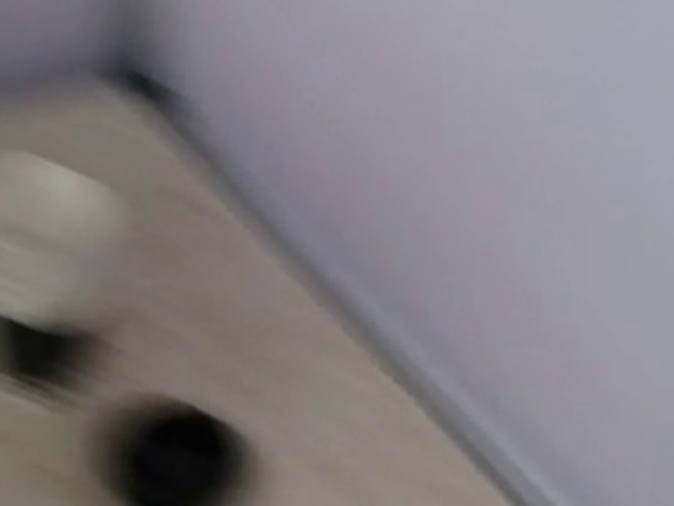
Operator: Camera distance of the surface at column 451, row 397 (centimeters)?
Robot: I'd estimate 81.4 cm.
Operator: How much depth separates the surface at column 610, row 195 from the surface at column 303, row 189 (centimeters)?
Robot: The gap is 29.0 cm.
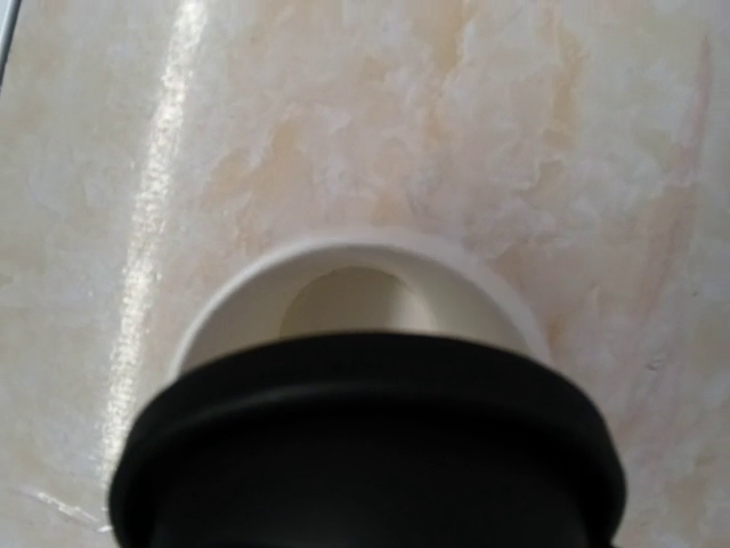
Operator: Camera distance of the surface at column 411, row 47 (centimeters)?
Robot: I'd estimate 22.2 cm.
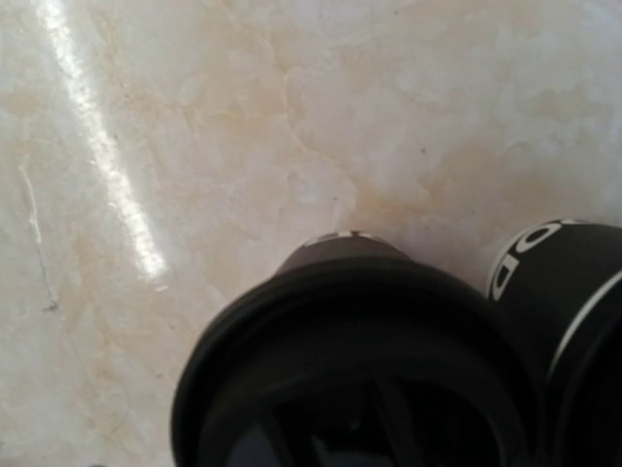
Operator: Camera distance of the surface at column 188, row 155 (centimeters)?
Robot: I'd estimate 20.6 cm.
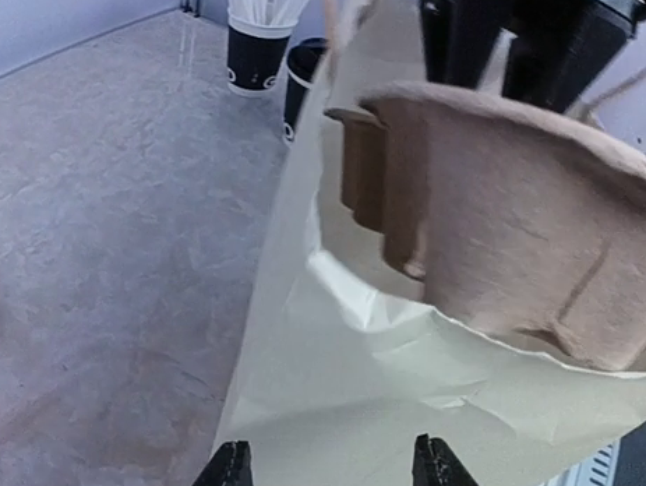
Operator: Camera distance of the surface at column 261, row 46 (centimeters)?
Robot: I'd estimate 56.5 cm.
